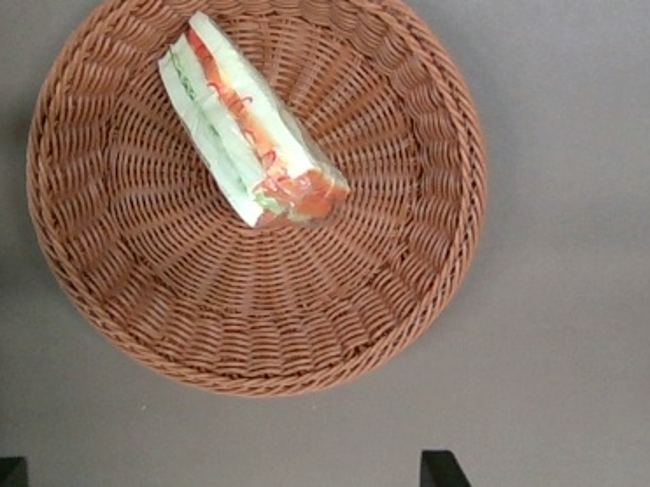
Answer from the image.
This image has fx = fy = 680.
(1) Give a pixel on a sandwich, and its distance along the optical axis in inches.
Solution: (251, 130), 14.3 in
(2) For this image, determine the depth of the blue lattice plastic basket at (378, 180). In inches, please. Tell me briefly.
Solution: There isn't a blue lattice plastic basket in this view.
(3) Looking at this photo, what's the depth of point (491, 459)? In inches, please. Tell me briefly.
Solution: The camera sees point (491, 459) at a depth of 22.1 in.
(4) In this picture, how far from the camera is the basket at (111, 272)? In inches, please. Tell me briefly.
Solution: From where the picture was taken, the basket at (111, 272) is about 18.6 in away.
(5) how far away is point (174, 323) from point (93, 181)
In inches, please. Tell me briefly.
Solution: A string stretched from point (93, 181) to point (174, 323) would measure 4.5 in.
